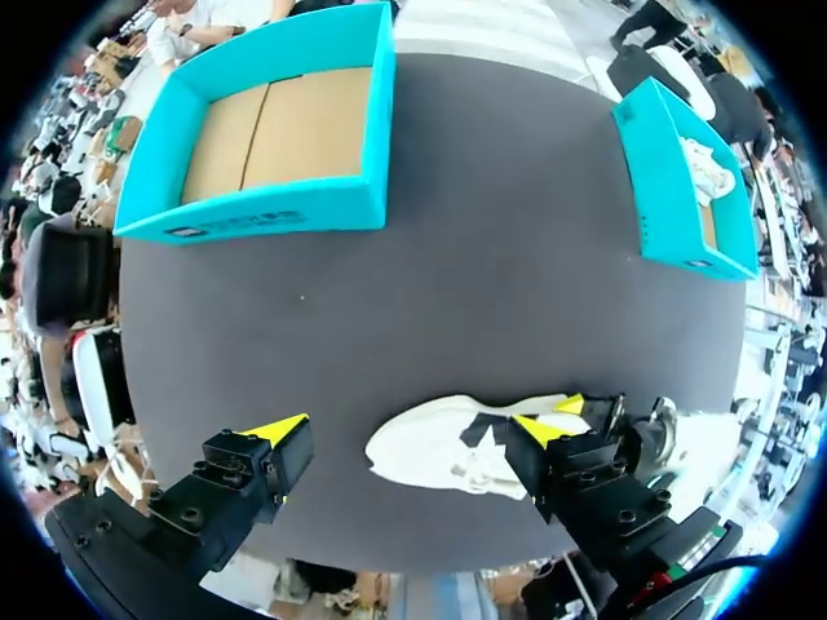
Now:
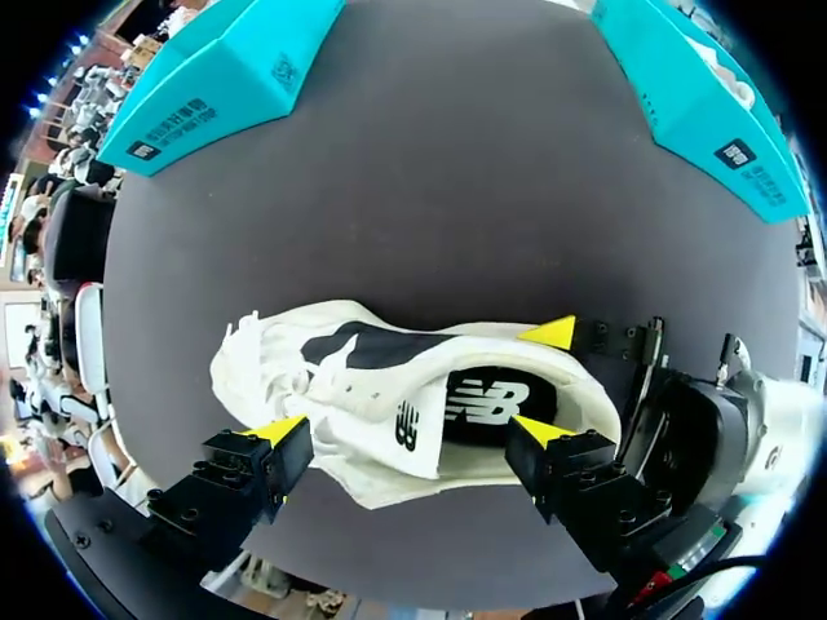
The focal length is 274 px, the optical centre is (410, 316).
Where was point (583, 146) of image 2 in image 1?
[595, 277]
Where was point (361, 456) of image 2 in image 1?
[505, 481]
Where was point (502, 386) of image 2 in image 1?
hidden
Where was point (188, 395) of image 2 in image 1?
hidden
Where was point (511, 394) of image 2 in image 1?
hidden
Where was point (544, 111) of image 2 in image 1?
[576, 250]
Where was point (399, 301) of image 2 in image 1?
[490, 392]
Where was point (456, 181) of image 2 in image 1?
[523, 315]
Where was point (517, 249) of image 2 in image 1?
[552, 356]
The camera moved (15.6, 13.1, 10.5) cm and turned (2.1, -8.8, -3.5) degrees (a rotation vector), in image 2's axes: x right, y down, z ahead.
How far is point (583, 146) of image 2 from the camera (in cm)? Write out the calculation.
In image 1: (595, 277)
Lens distortion: too large to triangulate
Depth ≈ 17.9 cm
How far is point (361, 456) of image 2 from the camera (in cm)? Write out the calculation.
In image 1: (505, 481)
Lens distortion: too large to triangulate
Depth ≈ 12.4 cm
